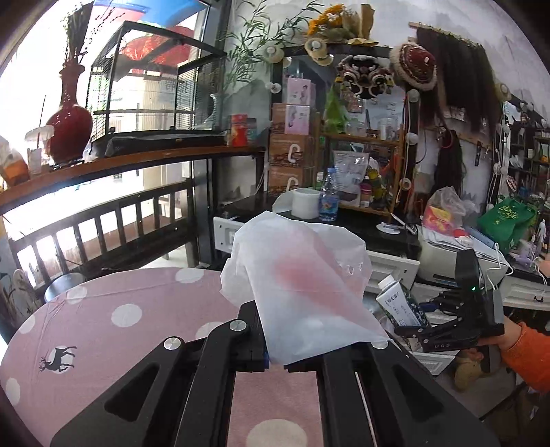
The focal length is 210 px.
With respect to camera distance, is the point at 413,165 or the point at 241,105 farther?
the point at 241,105

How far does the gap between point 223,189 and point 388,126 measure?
3.565ft

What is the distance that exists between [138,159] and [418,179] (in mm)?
1099

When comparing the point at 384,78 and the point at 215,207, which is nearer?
the point at 384,78

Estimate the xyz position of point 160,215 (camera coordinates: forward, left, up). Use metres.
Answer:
(1.266, 0.771, 0.106)

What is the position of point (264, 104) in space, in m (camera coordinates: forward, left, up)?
(1.036, 0.065, 0.708)

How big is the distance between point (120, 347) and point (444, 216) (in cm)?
95.5

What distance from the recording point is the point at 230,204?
0.903m

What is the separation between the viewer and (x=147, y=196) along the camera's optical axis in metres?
1.107

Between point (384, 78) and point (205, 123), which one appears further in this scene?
point (205, 123)

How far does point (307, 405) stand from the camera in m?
0.205

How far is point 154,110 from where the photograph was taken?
0.820 m

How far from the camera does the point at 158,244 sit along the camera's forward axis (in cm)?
124.7

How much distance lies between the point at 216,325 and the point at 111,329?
0.211 m

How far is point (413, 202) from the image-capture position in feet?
2.804

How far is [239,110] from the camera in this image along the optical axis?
44.38 inches

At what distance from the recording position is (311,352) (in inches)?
2.58
